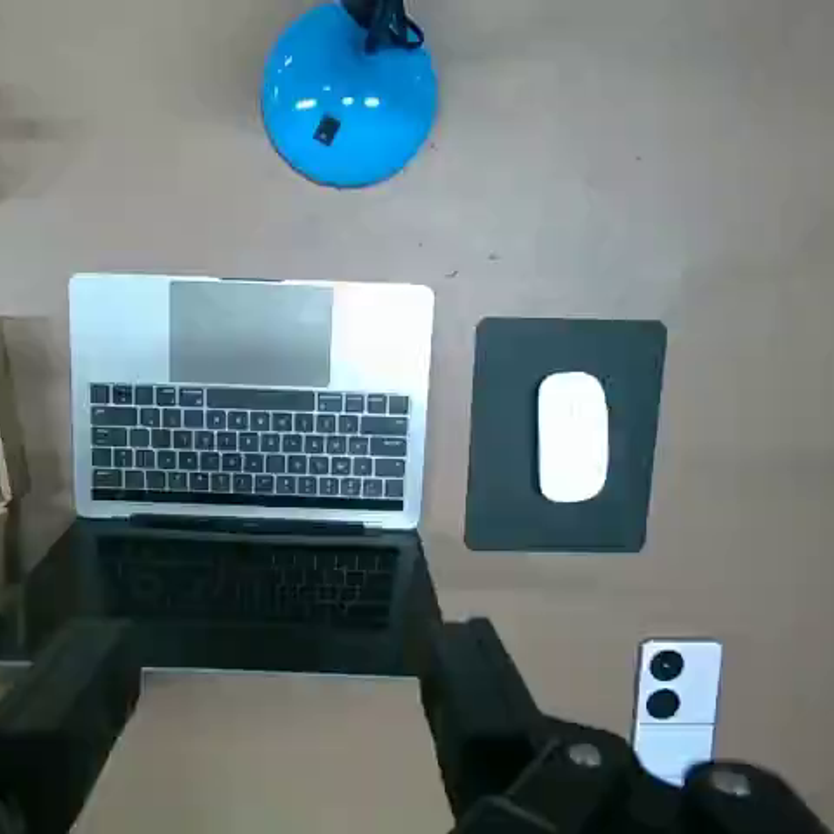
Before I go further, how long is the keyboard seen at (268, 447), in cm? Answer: 27.3 cm.
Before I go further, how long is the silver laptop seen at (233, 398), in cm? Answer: 30.5 cm.
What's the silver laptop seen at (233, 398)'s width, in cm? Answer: 20.4 cm.
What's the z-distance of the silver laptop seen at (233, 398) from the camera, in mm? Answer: 576 mm.
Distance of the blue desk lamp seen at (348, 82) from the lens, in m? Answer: 0.528 m.
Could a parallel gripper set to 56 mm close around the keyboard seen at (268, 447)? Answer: No.
